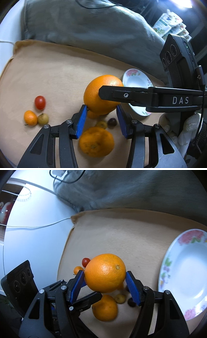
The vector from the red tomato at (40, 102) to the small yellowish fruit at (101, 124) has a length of 6.0 inches.
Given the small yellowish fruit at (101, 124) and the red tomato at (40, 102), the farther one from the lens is the small yellowish fruit.
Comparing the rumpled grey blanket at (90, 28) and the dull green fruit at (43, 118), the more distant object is the rumpled grey blanket.
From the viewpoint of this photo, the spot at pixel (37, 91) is 6.2 inches away.
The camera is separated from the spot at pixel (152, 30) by 6.7 inches.
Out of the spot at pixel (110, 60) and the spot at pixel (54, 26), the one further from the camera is the spot at pixel (110, 60).
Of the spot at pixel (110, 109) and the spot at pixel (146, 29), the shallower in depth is the spot at pixel (110, 109).
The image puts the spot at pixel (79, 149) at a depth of 5.5 inches.
